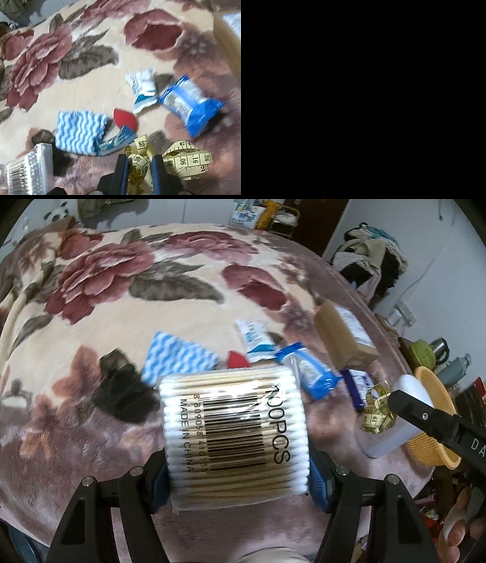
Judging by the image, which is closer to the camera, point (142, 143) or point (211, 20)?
point (142, 143)

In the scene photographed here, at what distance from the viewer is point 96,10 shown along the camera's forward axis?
82.4 cm

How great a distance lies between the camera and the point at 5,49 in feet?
3.41

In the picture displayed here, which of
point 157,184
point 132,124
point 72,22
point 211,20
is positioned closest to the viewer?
point 157,184

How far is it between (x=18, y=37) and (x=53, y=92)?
2.628 ft

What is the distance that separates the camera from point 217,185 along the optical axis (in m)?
0.21

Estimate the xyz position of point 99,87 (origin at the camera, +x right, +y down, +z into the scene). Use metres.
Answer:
(-0.051, -0.024, 0.441)

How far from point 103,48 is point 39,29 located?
30.48 inches

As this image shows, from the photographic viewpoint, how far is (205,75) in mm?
325

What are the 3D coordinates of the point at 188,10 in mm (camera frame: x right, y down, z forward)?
(192, -263, 472)

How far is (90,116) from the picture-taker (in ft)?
1.16

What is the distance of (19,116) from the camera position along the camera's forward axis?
0.62 metres

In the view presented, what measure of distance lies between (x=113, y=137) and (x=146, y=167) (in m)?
0.21

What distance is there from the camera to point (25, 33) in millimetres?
1084

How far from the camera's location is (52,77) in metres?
0.65

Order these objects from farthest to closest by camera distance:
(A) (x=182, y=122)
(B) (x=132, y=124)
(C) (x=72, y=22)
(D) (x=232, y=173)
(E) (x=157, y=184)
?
(C) (x=72, y=22) → (B) (x=132, y=124) → (A) (x=182, y=122) → (D) (x=232, y=173) → (E) (x=157, y=184)

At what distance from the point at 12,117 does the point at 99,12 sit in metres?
0.58

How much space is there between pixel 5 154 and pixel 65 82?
0.31 metres

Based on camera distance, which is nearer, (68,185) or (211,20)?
(68,185)

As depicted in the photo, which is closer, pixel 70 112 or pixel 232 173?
pixel 232 173

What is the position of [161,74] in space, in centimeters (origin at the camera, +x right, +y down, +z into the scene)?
(8.6, -5.0, 37.5)

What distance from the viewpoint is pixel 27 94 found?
0.69m

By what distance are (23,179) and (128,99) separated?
258 mm
